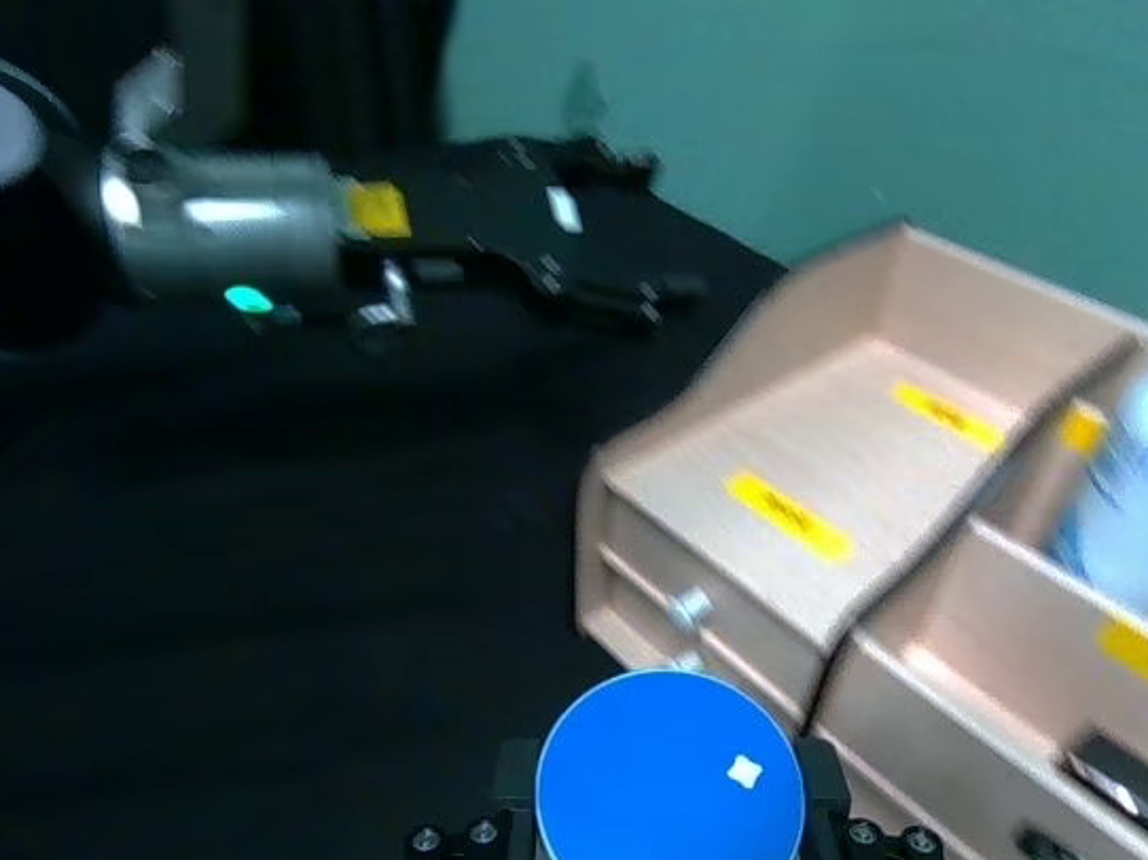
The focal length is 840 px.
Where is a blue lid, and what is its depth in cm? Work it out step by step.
Location: (668, 799)
Opposite edges: (534, 811), (805, 811)
Span in the image = 805 - 534 = 271 px
Real span ≈ 4.7 cm
Depth = focal length · real span / span in the image = 840 · 4.7 / 271 = 14.6 cm
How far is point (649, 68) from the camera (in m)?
0.690
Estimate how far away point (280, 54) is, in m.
0.889
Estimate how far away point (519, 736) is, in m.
0.319
